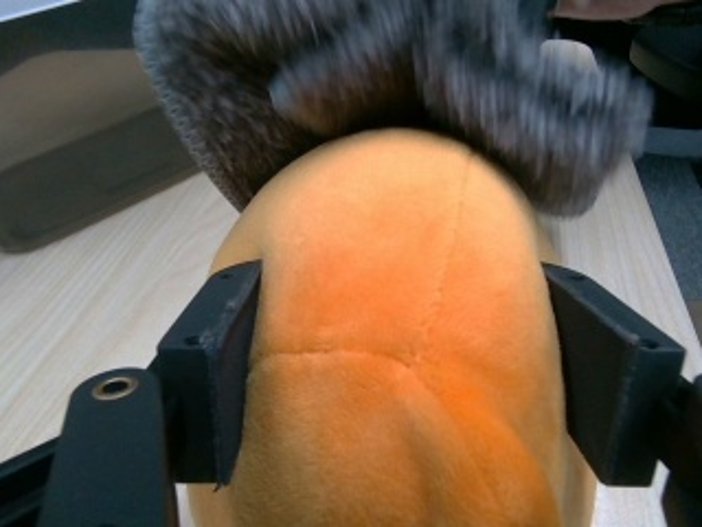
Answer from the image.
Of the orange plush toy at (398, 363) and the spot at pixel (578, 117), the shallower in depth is the orange plush toy at (398, 363).
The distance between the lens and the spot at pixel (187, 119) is 122 millimeters.
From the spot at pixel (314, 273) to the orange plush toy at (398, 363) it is 22 millimeters.
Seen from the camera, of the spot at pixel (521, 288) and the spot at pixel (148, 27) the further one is the spot at pixel (148, 27).
